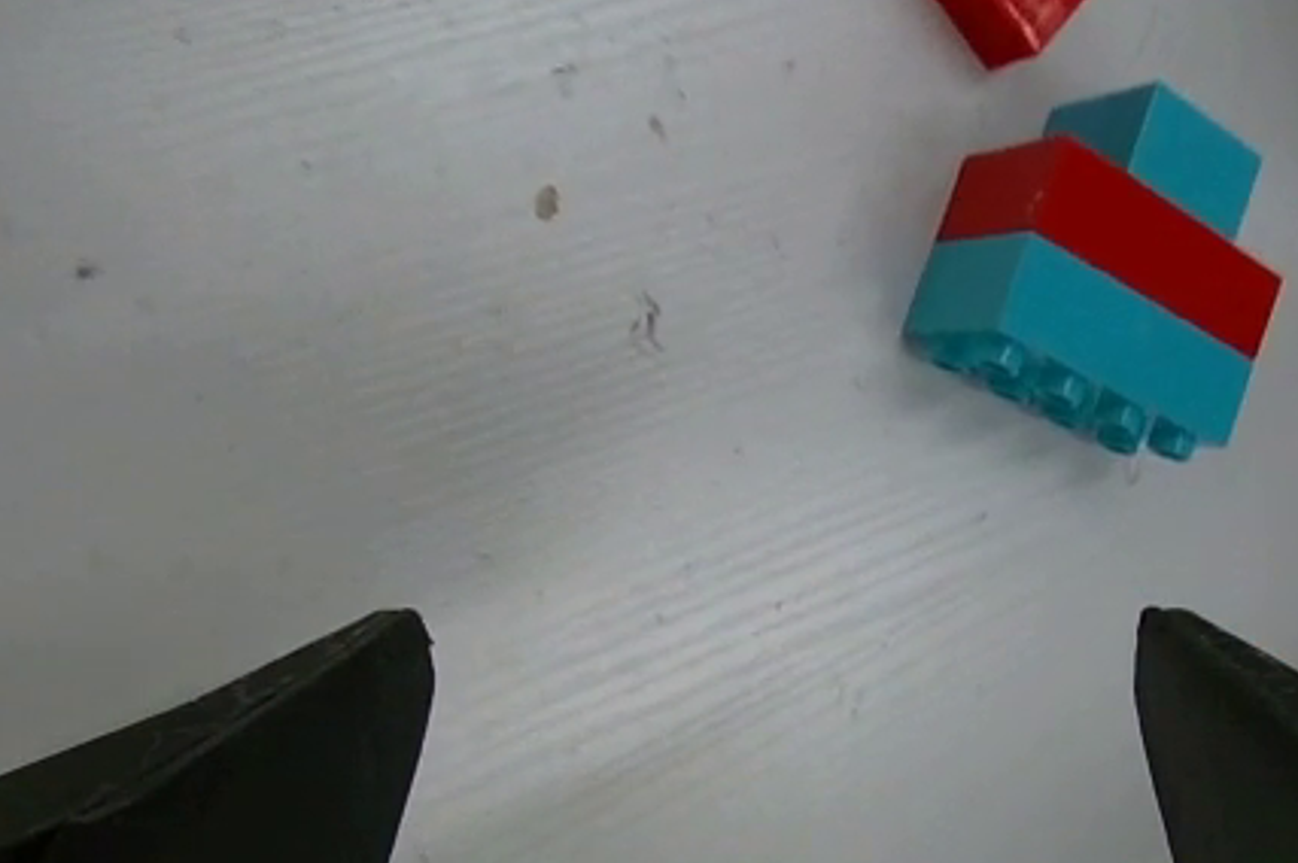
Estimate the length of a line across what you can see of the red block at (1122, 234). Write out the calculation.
Physical span ≈ 7.0 cm
Edge pixels: (962, 174), (1278, 292)
Span in the image = sqrt((1278 - 962)^2 + (292 - 174)^2) = 337 px
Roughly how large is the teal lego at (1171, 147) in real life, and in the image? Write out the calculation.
Physical span ≈ 3.7 cm
Edge pixels: (1090, 101), (1251, 193)
Span in the image = sqrt((1251 - 1090)^2 + (193 - 101)^2) = 185 px
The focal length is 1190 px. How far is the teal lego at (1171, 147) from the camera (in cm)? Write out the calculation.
Depth = focal length * physical span / span in the image = 1190 * 3.7 / 185 = 23.8 cm
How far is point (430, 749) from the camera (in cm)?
20.5
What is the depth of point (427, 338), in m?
0.197
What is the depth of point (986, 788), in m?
0.264
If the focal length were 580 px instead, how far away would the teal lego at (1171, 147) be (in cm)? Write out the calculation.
Depth = focal length * physical span / span in the image = 580 * 3.7 / 185 = 11.6 cm
